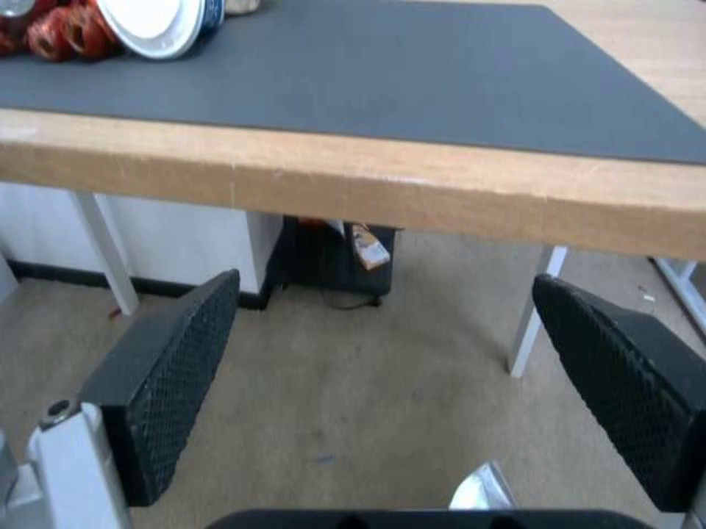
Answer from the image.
- less depth (point x=36, y=291 vs point x=674, y=42): point x=674, y=42
- less depth (point x=217, y=414 vs point x=632, y=358): point x=632, y=358
- less depth (point x=407, y=187 vs point x=144, y=400): point x=144, y=400
- point x=144, y=400 ↔ point x=619, y=435 distance: 4.2 in
- point x=619, y=435 z-depth: 3.4 in
- estimated 3D distance, point x=674, y=42 to point x=36, y=291: 65.4 in
- est. distance point x=407, y=187 to point x=217, y=414: 36.0 in
